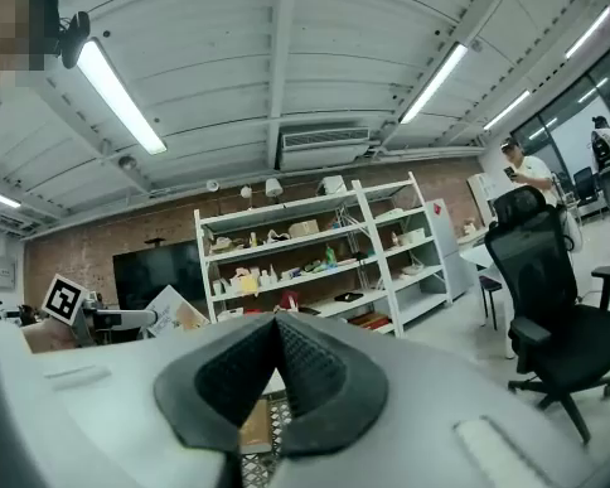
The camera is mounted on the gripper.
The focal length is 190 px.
Does the surface at [272, 170] lie farther from the camera than the surface at [117, 104]?
A. Yes
B. No
Answer: A
Does the surface at [379, 204] lie farther from the camera than the surface at [155, 62]?
A. Yes
B. No
Answer: A
how far apart the surface at [379, 204] and the surface at [110, 257]
A. 245 centimetres
B. 447 centimetres
Answer: B
What's the depth of the surface at [424, 237] in this frame?
A. 59 centimetres
B. 248 centimetres
C. 29 centimetres
D. 121 centimetres
Answer: B
